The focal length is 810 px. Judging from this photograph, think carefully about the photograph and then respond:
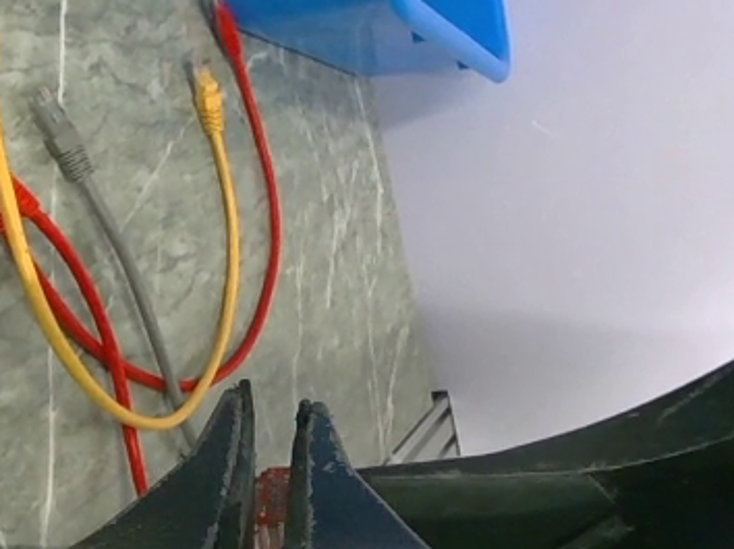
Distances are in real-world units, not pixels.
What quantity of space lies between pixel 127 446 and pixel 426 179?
48.0 centimetres

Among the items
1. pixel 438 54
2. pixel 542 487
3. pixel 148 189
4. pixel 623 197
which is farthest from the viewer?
pixel 623 197

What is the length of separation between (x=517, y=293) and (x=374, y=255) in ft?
0.512

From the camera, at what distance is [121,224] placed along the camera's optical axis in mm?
392

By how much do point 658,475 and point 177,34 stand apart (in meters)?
0.377

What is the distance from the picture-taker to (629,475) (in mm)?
178

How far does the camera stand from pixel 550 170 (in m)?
0.742

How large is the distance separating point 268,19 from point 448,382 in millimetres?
428

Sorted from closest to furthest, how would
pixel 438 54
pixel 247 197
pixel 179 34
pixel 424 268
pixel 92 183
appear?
1. pixel 92 183
2. pixel 179 34
3. pixel 247 197
4. pixel 438 54
5. pixel 424 268

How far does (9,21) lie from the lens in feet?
1.121

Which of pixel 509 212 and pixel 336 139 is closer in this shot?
pixel 336 139

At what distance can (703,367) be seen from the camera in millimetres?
723

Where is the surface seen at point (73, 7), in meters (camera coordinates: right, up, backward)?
(-0.139, 0.126, -0.382)

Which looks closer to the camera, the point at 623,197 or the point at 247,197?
the point at 247,197

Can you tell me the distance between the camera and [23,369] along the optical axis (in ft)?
1.048

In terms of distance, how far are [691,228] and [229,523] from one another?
69.1 centimetres

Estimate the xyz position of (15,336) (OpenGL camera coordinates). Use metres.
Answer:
(-0.142, -0.025, -0.318)

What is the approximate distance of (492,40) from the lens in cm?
69.7

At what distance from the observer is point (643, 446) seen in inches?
7.18

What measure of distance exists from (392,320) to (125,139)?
0.359m

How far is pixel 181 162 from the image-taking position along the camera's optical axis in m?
0.448

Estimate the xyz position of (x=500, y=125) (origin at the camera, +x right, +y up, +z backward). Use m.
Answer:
(0.120, 0.134, -0.751)

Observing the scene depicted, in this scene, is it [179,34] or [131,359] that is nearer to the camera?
[131,359]
